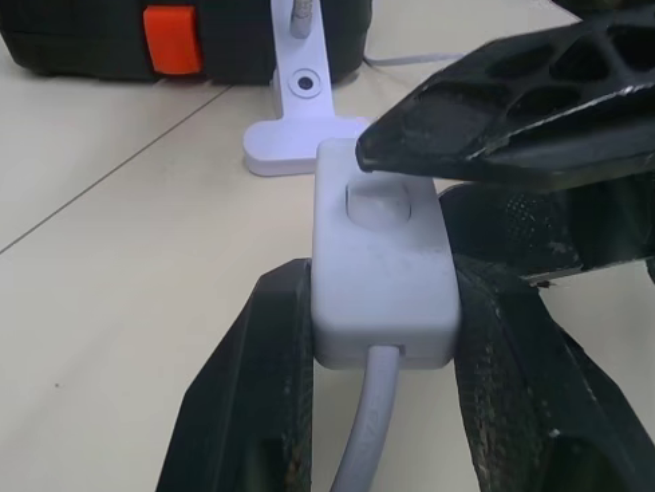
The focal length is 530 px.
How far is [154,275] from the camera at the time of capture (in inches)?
9.14

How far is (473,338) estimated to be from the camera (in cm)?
7.6

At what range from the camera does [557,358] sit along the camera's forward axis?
6.3 cm

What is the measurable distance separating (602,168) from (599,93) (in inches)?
0.40

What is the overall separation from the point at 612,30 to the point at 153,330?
7.26 inches

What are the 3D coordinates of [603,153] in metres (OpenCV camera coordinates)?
(0.038, -0.013, 0.070)

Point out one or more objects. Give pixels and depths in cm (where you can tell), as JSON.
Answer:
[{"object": "cord", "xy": [354, 467]}, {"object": "small white switch", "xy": [382, 250], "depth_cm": 8.8}]

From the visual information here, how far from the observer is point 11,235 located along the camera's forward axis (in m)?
0.25

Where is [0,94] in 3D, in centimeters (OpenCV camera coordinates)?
(-22.7, -10.5, 36.2)

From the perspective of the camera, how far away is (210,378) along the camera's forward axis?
2.65 inches

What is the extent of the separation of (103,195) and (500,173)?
0.25 meters

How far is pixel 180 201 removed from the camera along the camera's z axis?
0.27 m

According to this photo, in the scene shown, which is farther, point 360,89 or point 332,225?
point 360,89

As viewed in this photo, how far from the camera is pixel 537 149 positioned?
73 mm

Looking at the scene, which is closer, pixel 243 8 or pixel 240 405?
pixel 240 405

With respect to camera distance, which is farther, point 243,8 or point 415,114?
point 243,8

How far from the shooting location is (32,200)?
0.892 ft

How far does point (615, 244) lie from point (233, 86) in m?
0.30
